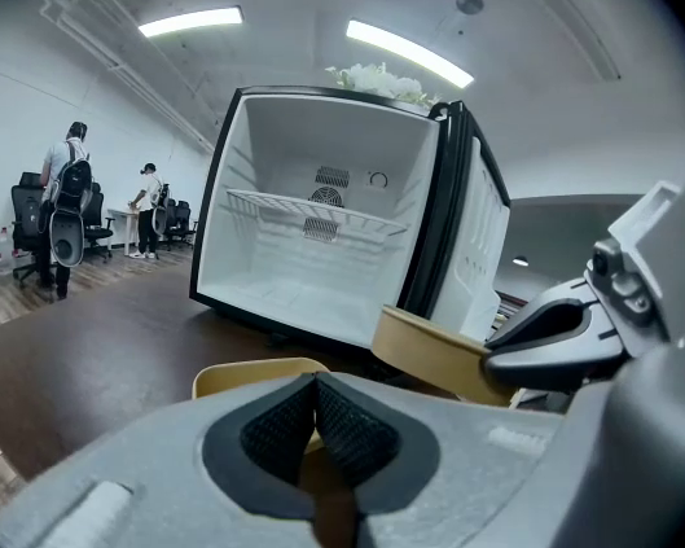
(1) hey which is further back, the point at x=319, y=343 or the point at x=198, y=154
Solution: The point at x=198, y=154 is more distant.
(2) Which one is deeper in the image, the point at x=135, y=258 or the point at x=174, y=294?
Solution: the point at x=135, y=258
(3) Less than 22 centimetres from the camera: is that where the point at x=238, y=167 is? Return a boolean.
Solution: False
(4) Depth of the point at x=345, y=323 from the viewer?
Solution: Close to 39.3 centimetres.
